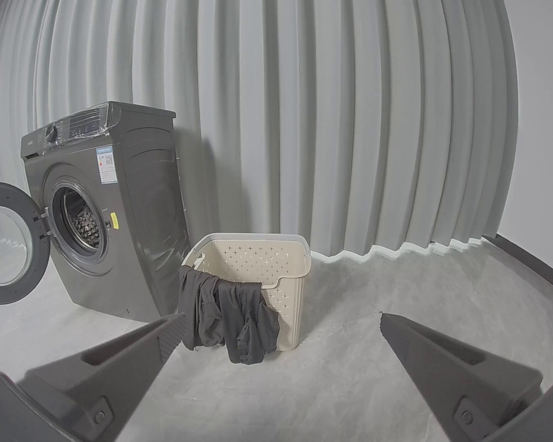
- Depth estimate for point (297, 365), please. A rough figure will do. Say it as you would aloud.
- sixty-three centimetres
- Depth estimate for point (184, 64), please. A rough figure will do. Say it as you would aloud.
- eighty-four centimetres
- Depth estimate for point (206, 135), please. A rough figure will do. Say it as you would aloud.
- one hundred one centimetres
- Depth estimate for point (410, 160), please. A rough figure will do. Say it as you would aloud.
- one hundred one centimetres
